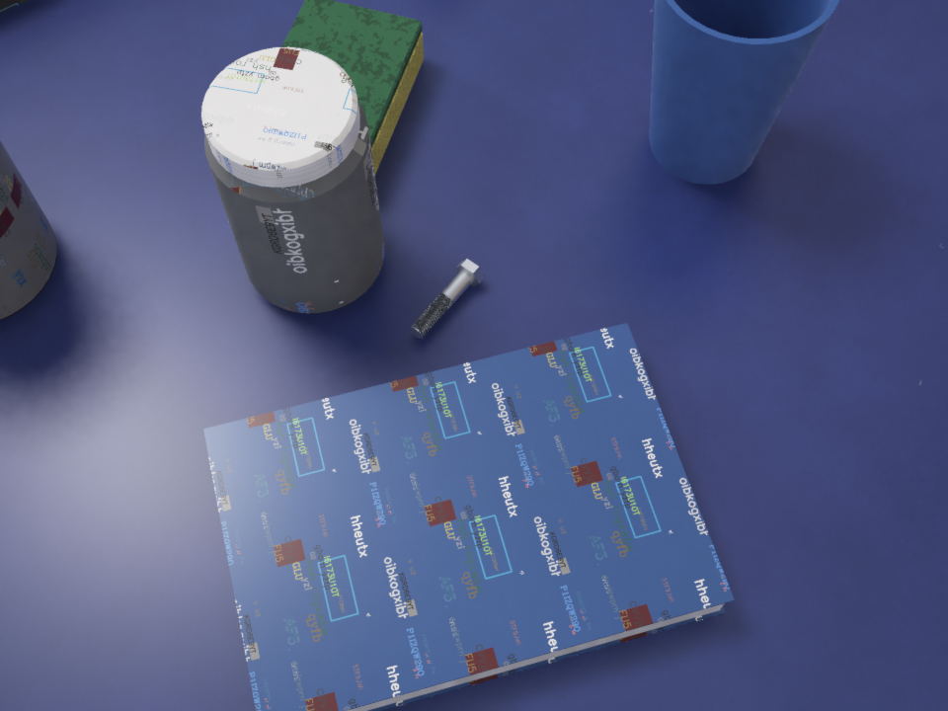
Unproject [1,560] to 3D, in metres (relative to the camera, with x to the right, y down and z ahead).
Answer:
(-0.203, 0.088, 0.496)

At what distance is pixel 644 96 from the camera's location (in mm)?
609

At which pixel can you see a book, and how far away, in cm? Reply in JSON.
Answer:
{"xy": [458, 526], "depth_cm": 48.0}

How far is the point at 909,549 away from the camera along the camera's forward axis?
19.52 inches

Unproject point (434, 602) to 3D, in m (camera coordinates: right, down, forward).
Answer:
(-0.016, 0.100, 0.466)

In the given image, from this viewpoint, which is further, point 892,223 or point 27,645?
point 892,223

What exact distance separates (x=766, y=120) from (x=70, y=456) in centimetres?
35.4

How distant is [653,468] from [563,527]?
0.05 metres

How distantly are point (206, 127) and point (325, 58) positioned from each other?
0.185 ft

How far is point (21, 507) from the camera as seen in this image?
507 mm

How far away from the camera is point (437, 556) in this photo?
47.4 centimetres

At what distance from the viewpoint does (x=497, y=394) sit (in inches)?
19.98

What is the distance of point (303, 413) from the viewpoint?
50.4 cm

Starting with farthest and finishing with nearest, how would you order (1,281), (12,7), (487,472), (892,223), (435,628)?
(12,7)
(892,223)
(1,281)
(487,472)
(435,628)

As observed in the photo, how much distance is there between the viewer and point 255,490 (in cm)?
48.8

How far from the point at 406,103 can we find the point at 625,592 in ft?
0.94

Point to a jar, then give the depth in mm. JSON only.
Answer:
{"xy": [295, 177], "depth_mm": 454}

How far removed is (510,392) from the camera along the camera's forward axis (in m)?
0.51

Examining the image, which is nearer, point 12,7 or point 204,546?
point 204,546
